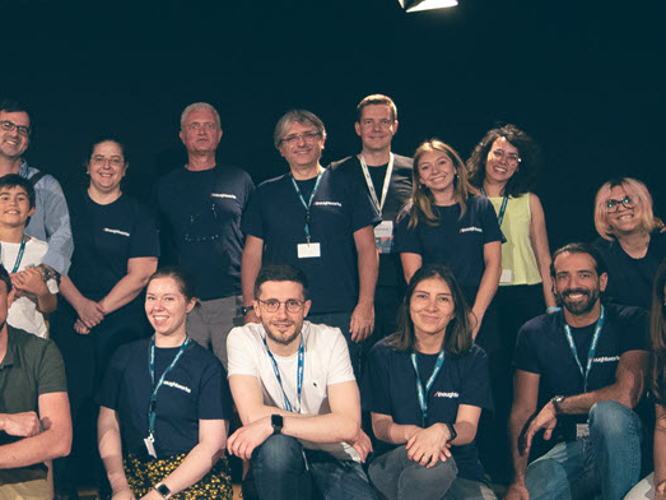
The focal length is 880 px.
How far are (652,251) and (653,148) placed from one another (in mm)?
1156

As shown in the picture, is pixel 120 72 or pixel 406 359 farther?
pixel 120 72

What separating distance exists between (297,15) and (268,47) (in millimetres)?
244

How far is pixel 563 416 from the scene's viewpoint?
368 centimetres

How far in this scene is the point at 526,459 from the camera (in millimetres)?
3674

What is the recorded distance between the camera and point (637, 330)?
144 inches

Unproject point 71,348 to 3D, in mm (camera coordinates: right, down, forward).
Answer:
(-1228, 465, 4015)

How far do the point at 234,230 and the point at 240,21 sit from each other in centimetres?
145

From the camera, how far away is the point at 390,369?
3.38m

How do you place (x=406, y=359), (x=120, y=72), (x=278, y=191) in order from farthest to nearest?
1. (x=120, y=72)
2. (x=278, y=191)
3. (x=406, y=359)

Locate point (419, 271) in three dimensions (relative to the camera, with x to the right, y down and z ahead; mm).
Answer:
(305, 76, 3420)

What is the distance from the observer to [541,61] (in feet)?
17.2

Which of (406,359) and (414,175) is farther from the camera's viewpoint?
(414,175)

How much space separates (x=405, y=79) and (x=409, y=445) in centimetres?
253

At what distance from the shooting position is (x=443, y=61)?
5129 mm

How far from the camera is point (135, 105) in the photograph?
4.75 metres

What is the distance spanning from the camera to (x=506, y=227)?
4.45 meters

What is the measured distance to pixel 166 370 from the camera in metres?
3.00

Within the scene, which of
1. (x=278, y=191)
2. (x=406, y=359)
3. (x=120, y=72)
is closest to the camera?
(x=406, y=359)

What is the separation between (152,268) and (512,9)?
2.70 metres

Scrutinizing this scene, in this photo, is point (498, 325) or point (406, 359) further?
point (498, 325)

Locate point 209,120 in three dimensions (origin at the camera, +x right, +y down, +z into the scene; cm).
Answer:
(-58, -60, 405)

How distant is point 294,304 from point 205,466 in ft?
2.05
